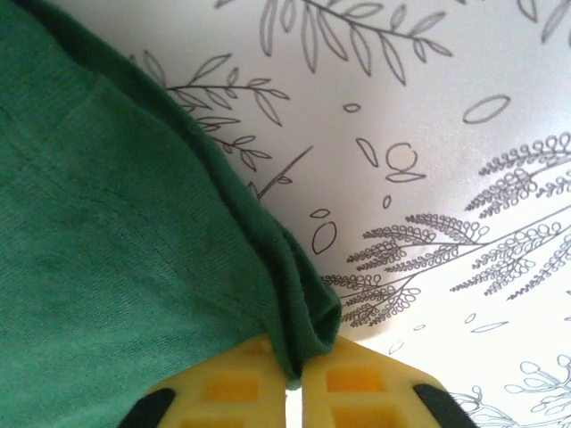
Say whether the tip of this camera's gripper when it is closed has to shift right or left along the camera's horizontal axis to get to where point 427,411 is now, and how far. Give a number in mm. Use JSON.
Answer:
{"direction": "right", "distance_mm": 21}

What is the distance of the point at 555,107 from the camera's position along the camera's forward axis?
61 mm

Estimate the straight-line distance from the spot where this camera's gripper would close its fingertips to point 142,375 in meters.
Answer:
0.04

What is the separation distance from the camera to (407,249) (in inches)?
3.05

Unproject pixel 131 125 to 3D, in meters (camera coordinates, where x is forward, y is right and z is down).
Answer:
(0.064, -0.029, -0.016)

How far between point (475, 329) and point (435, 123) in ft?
0.19

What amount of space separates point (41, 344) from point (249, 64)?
0.09 m

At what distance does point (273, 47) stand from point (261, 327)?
0.06m

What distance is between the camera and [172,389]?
0.206 feet

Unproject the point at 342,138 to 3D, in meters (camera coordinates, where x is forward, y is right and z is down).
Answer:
(0.066, 0.010, -0.014)

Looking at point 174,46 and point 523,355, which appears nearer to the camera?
point 174,46

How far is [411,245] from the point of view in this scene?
0.08m

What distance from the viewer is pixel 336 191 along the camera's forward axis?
7.1 centimetres

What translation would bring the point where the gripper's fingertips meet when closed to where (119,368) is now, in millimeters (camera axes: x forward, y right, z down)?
(3, -48, 8)

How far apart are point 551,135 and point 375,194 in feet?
0.11

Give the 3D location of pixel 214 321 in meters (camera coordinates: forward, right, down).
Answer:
(0.086, -0.018, 0.027)

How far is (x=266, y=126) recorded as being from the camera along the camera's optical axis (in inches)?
2.57

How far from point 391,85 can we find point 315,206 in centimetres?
2.7

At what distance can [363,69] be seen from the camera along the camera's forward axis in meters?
0.06

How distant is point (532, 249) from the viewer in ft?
0.25

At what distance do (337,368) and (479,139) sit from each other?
53 millimetres

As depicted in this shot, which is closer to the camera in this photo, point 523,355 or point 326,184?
point 326,184

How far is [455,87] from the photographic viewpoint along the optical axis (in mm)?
60
